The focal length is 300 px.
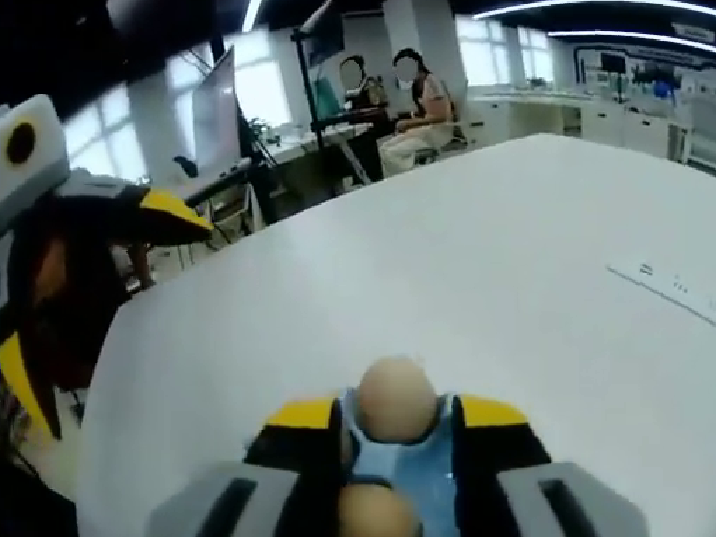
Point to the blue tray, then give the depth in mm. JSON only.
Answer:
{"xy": [429, 483], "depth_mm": 98}

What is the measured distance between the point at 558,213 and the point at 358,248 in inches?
10.17

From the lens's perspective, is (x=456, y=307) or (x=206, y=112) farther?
(x=206, y=112)

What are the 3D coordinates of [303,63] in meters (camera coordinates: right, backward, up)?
(-0.351, -1.366, 1.151)

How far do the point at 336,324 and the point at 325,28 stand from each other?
164.1cm

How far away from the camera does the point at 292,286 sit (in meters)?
0.320

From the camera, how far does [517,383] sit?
15.2 centimetres

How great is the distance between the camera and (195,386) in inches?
8.72

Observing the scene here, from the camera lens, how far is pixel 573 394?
129 mm

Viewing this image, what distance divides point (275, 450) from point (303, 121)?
444.0 centimetres

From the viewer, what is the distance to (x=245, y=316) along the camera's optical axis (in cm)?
29.4

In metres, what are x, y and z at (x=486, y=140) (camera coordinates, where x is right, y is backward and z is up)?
(1.367, -2.765, 1.396)

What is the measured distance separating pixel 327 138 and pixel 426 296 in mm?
1771

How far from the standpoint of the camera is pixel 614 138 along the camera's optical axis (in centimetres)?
141.0

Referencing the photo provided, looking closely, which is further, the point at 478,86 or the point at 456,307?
the point at 478,86

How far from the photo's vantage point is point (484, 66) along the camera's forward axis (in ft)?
13.018

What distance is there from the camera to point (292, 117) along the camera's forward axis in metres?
3.779

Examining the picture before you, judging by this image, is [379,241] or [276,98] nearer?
[379,241]
